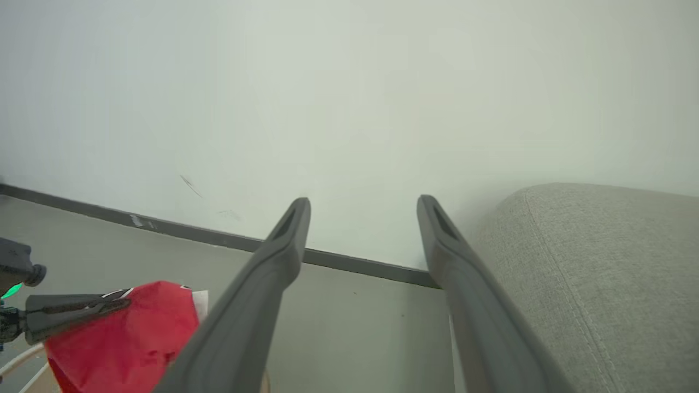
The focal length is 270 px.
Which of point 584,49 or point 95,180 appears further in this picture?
point 95,180

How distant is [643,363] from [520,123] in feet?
0.930

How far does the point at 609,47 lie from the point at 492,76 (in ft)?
0.396

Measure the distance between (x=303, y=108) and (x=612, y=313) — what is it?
39.8 cm

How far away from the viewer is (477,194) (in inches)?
16.76

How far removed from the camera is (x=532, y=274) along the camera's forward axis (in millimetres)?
241

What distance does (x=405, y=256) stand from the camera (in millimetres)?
547

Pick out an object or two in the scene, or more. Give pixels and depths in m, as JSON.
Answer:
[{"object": "jersey", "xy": [126, 332], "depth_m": 0.257}, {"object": "seat", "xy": [600, 262], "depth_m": 0.211}]

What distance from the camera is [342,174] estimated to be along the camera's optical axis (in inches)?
18.09

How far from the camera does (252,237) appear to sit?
61.7 centimetres

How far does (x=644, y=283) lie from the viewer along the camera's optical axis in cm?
18.6

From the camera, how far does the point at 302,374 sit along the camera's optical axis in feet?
1.441

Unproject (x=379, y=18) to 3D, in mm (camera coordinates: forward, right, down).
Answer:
(315, 34, -209)

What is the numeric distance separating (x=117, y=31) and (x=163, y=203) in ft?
1.178

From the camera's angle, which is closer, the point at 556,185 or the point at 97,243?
the point at 556,185

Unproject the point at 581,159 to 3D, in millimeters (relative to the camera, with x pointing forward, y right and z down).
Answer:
(358, 313, -48)

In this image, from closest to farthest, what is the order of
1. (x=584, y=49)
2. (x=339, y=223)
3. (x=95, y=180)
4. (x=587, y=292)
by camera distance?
(x=587, y=292)
(x=584, y=49)
(x=339, y=223)
(x=95, y=180)

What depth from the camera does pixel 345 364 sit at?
45.6cm
